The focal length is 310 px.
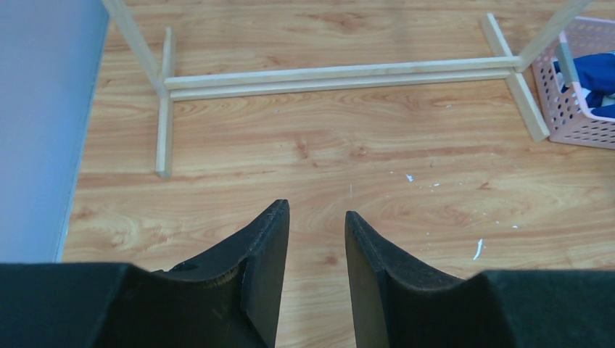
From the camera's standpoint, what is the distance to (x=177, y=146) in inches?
18.35

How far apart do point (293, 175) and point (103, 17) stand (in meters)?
0.46

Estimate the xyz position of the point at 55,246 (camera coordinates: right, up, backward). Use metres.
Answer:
(-0.335, -0.090, -0.402)

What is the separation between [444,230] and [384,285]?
16.28 inches

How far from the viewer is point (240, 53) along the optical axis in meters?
0.54

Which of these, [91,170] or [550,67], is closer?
[91,170]

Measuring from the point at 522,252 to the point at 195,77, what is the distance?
1.764ft

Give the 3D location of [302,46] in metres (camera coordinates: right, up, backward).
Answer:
(-0.020, 0.233, -0.558)

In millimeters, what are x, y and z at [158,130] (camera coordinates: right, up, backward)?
(-223, 67, -449)

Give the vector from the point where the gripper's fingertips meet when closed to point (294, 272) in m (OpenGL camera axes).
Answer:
(-0.023, -0.105, -0.257)

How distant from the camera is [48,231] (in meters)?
0.41

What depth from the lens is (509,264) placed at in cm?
43.0

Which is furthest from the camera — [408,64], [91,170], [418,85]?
[418,85]

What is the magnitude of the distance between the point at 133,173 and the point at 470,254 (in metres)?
0.49

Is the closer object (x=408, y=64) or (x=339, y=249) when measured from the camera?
(x=339, y=249)

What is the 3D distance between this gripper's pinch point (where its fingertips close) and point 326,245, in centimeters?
28.4

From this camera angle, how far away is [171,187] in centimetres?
43.9

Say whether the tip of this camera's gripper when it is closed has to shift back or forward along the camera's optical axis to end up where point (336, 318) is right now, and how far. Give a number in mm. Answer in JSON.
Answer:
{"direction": "forward", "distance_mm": 239}

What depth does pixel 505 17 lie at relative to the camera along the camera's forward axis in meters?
0.63

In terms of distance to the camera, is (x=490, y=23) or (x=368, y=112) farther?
(x=490, y=23)

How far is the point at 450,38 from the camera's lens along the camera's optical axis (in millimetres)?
593

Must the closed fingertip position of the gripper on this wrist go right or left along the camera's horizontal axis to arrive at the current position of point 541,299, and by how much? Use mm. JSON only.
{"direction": "right", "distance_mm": 25}

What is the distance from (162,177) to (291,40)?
12.75 inches

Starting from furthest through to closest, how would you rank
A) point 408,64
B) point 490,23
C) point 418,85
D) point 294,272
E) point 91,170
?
point 490,23, point 418,85, point 408,64, point 91,170, point 294,272

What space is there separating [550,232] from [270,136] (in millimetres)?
437

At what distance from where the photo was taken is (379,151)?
0.48 meters

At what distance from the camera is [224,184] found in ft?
1.47
